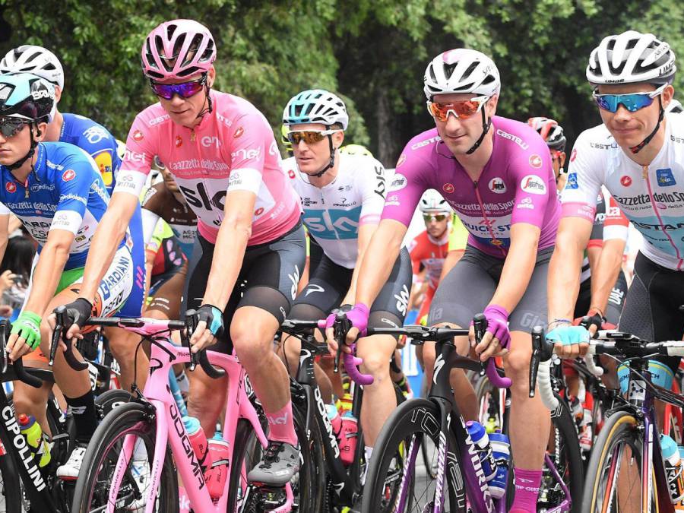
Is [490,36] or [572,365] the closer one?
[572,365]

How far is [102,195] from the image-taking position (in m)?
12.9

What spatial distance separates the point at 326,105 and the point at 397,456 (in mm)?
5440

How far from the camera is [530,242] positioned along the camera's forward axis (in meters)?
11.0

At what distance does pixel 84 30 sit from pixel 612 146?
1912 centimetres

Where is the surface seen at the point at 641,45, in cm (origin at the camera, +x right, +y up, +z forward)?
(136, 96, 1118)

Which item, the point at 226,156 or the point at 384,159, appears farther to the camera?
the point at 384,159

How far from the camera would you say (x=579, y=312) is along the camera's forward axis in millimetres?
17791

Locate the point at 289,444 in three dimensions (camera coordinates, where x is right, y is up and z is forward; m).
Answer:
(-0.26, -0.92, 11.97)

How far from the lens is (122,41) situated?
3088cm

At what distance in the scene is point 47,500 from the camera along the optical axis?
11.4 meters

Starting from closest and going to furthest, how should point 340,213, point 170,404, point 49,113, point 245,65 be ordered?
point 170,404, point 49,113, point 340,213, point 245,65

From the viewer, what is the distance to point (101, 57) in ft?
104

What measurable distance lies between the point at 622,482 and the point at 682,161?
77.6 inches

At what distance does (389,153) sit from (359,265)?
140 feet

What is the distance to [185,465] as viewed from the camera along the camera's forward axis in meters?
10.4

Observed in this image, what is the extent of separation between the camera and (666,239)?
12.6 m

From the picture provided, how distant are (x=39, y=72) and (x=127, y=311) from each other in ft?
8.56

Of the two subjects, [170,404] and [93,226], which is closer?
[170,404]

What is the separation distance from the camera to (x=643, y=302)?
12876mm

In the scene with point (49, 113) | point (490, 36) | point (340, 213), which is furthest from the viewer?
point (490, 36)

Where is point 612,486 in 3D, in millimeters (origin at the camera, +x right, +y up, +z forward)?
(1118, -947, 10163)

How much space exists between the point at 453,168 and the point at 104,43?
789 inches
